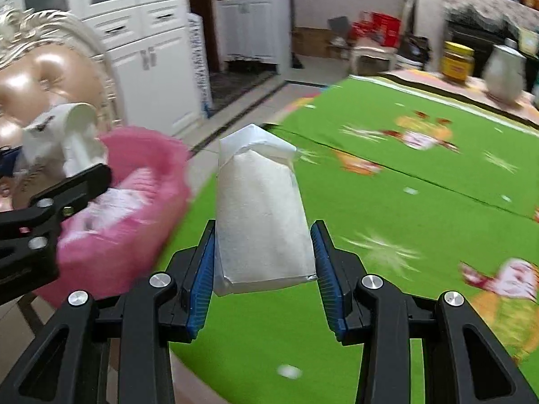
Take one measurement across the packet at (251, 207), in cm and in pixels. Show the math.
True span ~ 3.6 cm
Opposite edges: (215, 212), (302, 202)
Apparent span = sqrt((302 - 215)**2 + (212 - 202)**2) = 88 px
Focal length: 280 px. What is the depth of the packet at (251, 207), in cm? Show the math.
Distance from the camera = focal length * true span / apparent span = 280 * 3.6 / 88 = 11.5 cm
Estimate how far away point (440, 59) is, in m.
2.11
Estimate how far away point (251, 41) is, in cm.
313.1
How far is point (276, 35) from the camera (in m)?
2.98
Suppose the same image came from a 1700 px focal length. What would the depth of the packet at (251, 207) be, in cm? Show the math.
Distance from the camera = focal length * true span / apparent span = 1700 * 3.6 / 88 = 69.5 cm
